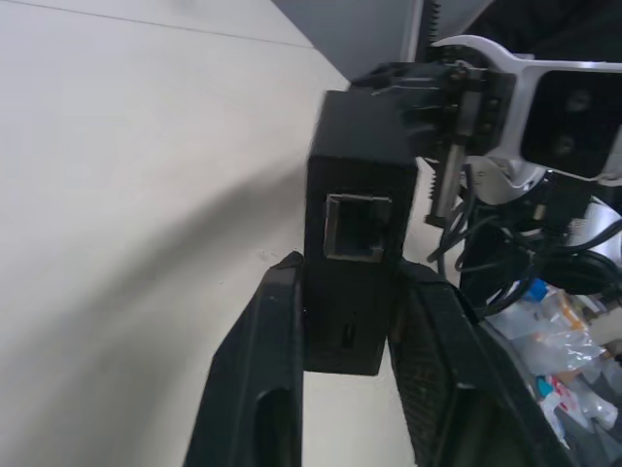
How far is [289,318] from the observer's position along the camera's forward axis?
0.069 metres

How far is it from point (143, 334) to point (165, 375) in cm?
2.0

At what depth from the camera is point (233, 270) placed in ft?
0.718

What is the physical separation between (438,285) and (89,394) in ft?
0.433

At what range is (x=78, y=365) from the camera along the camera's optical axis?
14.1cm

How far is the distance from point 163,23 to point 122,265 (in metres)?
0.261

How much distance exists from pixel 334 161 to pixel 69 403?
5.10 inches

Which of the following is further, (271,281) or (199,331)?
(199,331)

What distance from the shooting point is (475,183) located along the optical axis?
306 mm

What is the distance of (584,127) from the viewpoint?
0.506 feet

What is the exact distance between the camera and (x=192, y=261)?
0.669 feet

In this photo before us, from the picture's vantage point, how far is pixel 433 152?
0.176m

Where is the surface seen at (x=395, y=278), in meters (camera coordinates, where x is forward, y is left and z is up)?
(0.082, -0.018, -0.009)

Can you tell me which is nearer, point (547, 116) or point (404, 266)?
point (404, 266)

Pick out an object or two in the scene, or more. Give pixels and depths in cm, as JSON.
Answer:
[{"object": "box", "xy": [355, 244], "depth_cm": 8.0}]

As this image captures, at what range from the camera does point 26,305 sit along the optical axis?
0.464 feet

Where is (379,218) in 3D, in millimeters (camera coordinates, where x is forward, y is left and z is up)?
(77, -14, 3)
